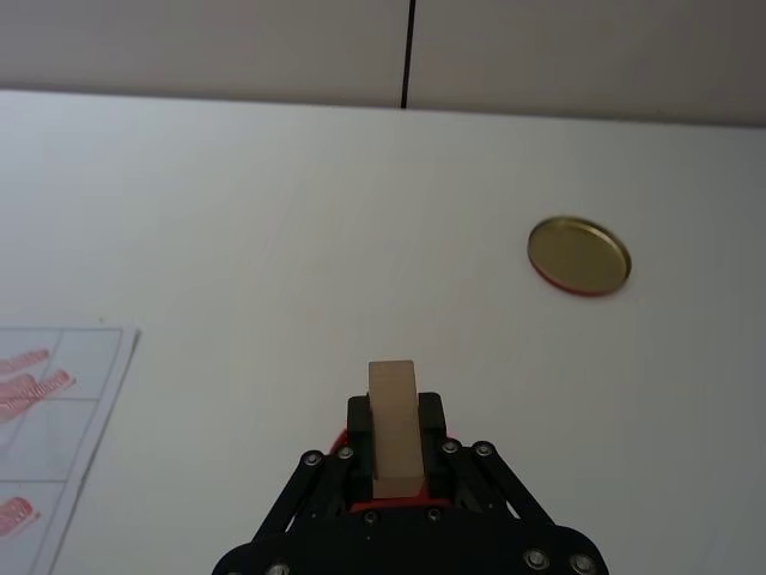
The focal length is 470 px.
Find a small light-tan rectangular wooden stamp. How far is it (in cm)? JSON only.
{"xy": [393, 406], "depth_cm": 16.3}
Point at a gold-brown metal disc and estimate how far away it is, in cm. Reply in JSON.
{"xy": [577, 254], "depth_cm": 28.9}
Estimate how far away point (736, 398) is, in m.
0.244
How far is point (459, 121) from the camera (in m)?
0.362
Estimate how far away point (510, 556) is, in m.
0.107
